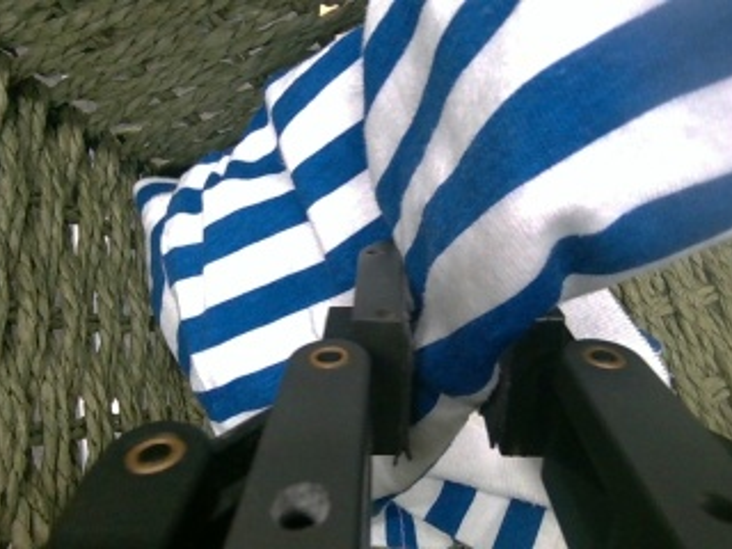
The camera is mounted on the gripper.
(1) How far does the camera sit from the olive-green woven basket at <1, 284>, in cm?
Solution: 11.0 cm
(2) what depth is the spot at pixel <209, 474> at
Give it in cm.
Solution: 6.0 cm
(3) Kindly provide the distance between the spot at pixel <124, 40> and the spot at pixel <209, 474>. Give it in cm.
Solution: 10.8 cm
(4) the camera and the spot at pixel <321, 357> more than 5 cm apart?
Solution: yes
